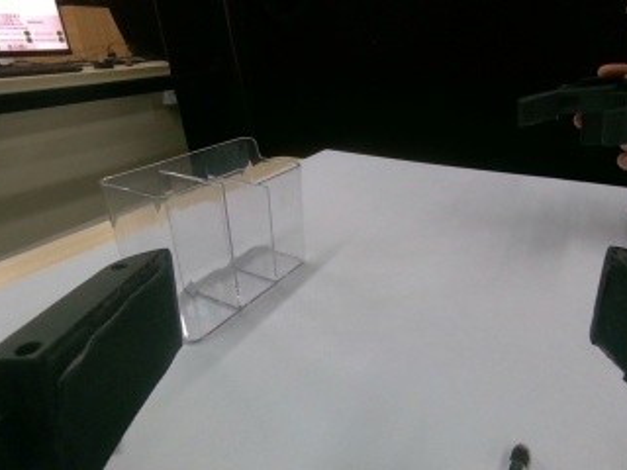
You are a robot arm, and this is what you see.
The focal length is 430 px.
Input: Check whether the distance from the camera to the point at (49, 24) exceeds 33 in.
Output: Yes.
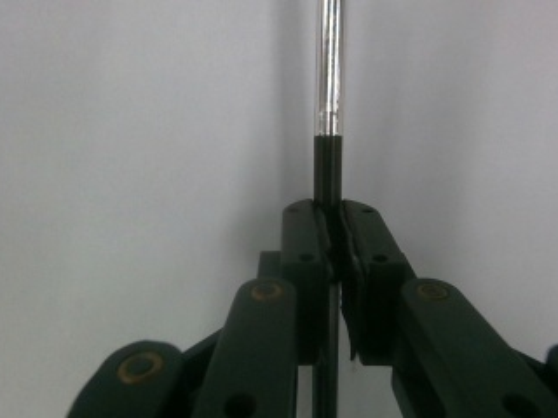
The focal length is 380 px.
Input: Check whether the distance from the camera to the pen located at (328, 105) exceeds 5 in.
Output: No.
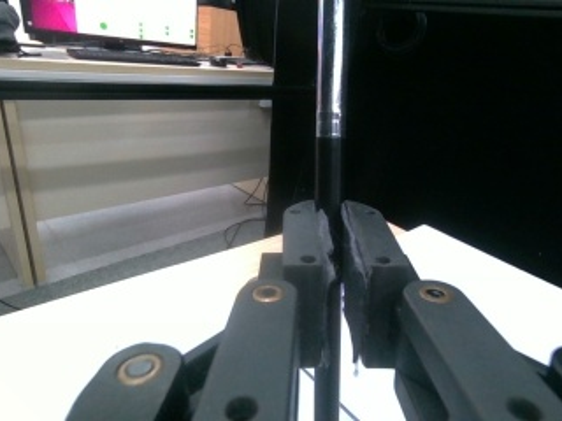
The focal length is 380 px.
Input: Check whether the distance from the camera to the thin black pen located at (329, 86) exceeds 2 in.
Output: Yes.
